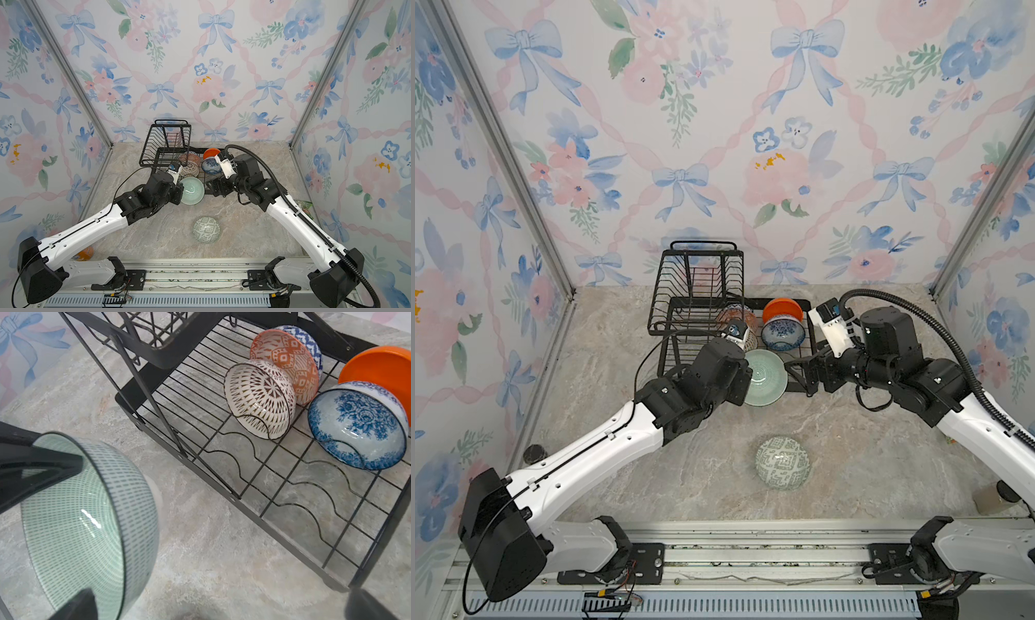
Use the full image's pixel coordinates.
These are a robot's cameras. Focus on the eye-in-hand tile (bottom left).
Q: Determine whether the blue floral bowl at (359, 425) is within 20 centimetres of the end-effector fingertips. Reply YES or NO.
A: NO.
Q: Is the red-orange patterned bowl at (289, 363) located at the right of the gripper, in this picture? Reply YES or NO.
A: YES.
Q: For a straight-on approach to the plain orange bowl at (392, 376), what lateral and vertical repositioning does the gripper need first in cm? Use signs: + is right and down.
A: [22.0, -1.8]
